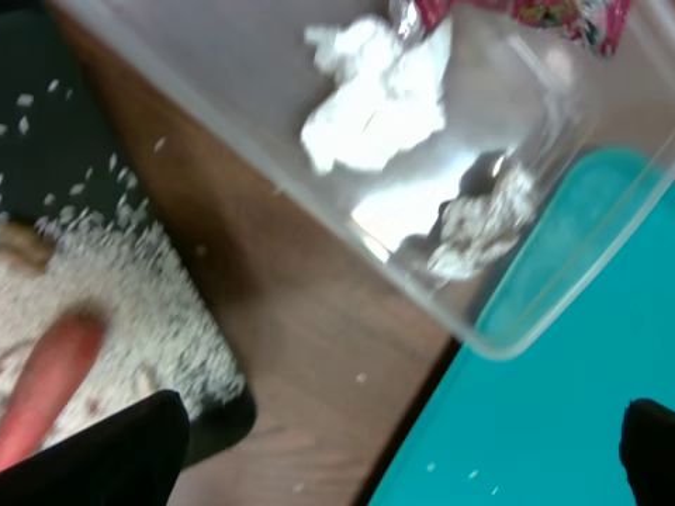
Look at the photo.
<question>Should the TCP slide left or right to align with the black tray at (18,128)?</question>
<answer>Left.</answer>
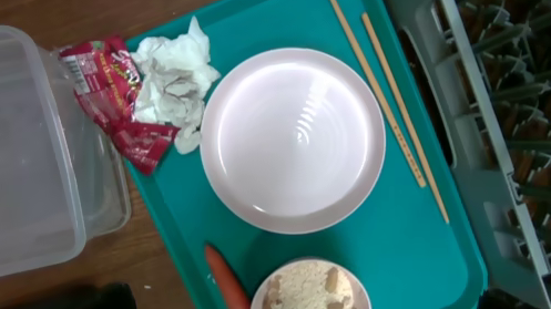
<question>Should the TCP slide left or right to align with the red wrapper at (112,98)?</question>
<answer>Left.</answer>
